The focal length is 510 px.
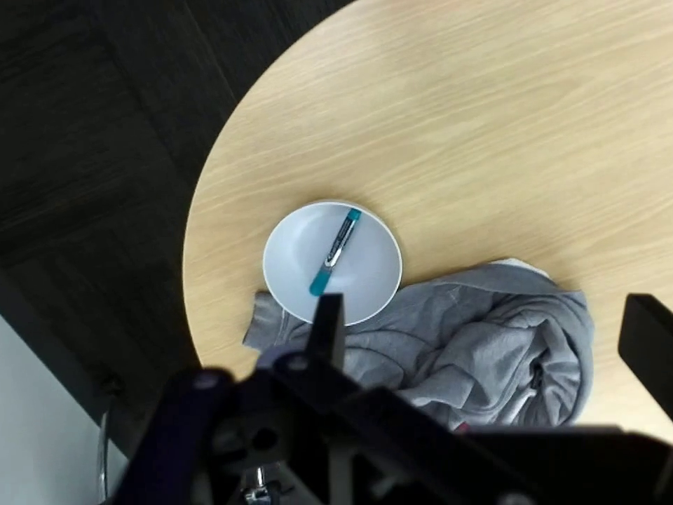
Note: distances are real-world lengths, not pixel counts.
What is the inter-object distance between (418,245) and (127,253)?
3.554 feet

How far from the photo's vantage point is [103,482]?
1.514 meters

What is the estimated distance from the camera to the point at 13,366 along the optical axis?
1519 mm

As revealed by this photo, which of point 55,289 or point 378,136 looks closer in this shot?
point 378,136

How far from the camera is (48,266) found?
60.69 inches

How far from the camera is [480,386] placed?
2.229 feet

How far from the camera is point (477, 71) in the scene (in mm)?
586

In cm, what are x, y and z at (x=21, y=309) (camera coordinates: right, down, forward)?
(-90.7, 16.6, 158.6)

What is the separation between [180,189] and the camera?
142.9cm

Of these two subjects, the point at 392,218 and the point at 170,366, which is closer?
the point at 392,218

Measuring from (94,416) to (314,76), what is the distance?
1.503 meters

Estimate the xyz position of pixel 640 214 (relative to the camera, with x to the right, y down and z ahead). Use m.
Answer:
(0.403, -0.050, 0.649)

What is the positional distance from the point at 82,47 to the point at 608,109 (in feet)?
3.930

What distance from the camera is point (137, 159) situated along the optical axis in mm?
1399

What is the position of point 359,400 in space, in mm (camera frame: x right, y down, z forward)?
(4, 27, 94)

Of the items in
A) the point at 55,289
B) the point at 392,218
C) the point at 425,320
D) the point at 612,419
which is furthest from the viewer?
the point at 55,289

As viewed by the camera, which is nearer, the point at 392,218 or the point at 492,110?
the point at 492,110

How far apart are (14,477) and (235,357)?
1.019 metres

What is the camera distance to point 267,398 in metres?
0.113

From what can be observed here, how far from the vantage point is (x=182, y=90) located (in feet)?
4.321

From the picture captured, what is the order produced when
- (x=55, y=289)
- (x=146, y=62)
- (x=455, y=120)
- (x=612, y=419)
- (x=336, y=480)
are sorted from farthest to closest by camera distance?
(x=55, y=289), (x=146, y=62), (x=612, y=419), (x=455, y=120), (x=336, y=480)

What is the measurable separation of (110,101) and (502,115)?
1072mm

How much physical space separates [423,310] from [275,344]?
0.212 metres
